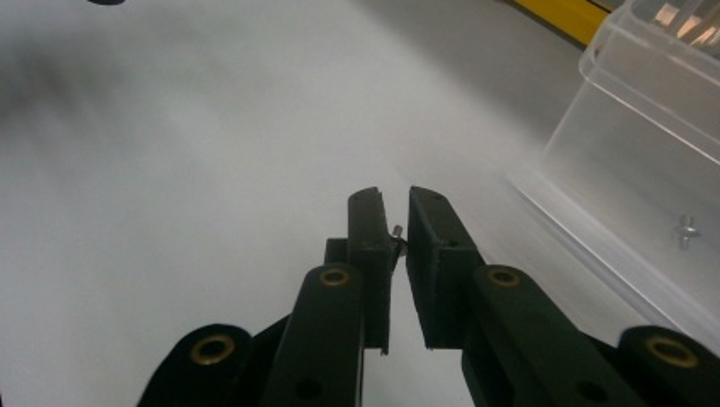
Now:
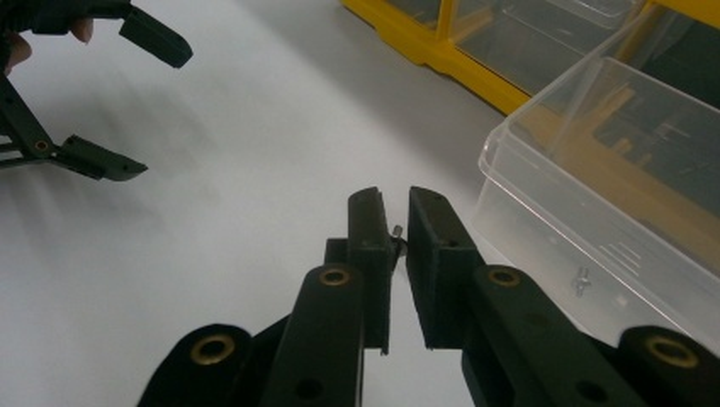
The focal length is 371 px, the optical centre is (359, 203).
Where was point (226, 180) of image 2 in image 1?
[251, 119]
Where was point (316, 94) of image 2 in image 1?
[350, 23]
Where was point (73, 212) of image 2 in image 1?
[86, 155]
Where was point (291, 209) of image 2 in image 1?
[324, 150]
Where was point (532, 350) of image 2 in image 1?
on the gripper
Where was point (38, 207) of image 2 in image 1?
[48, 149]
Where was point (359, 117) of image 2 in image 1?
[400, 48]
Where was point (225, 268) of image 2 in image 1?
[251, 215]
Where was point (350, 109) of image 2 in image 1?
[390, 39]
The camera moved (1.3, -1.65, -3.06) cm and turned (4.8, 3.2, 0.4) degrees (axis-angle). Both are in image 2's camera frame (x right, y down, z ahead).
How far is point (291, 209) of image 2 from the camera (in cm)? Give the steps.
Match in image 1: (324, 150)
Lens distortion: small
Without the rotation = (324, 150) rotated by (-4.8, -3.2, -0.4) degrees = (303, 181)
Disparity in y = 181 − 209 = -28 px
Pixels from centre = 181 − 203 = -22 px
Depth = (focal length × move down − pixels from centre × move ahead) ÷ disparity = (371 × (-1.65) − (-22) × (-3.06)) ÷ (-28) = (-612.15 − 67.32) ÷ (-28) = -679.47 ÷ (-28) = 24.3 cm
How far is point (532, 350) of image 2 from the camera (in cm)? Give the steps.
Match in image 1: it moves with the camera, so can't triangulate
Estimated depth ≈ 5.3 cm
